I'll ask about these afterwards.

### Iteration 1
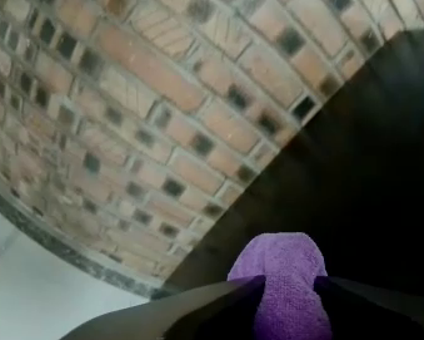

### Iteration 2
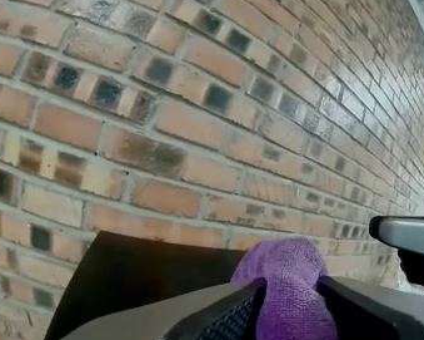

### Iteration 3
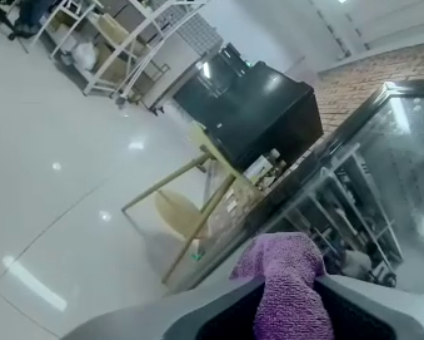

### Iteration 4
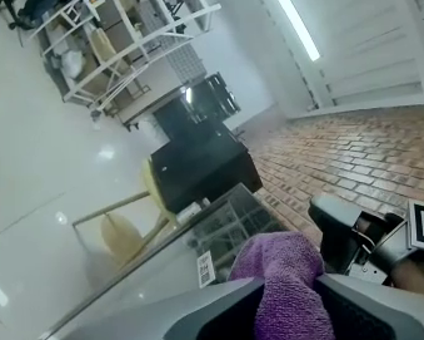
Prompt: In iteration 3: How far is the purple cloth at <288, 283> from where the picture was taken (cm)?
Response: Around 8 centimeters

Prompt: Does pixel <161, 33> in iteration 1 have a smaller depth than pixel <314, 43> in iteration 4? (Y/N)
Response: Y

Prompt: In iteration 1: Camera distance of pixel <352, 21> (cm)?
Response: Around 22 centimeters

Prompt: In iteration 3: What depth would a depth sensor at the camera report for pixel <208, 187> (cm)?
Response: Around 263 centimeters

